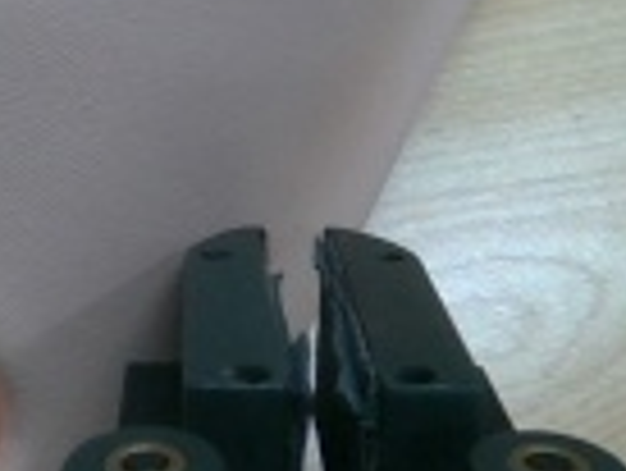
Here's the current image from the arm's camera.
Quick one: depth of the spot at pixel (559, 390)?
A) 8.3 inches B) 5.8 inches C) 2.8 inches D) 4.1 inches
B

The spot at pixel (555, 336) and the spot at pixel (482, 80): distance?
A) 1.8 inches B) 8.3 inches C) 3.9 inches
A

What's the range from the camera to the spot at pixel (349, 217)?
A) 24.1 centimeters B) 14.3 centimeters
B

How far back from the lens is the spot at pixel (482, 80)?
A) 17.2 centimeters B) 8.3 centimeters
A

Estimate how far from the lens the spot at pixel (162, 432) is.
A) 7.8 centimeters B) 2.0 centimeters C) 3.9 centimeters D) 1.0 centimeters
A

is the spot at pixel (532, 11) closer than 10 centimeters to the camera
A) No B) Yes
A

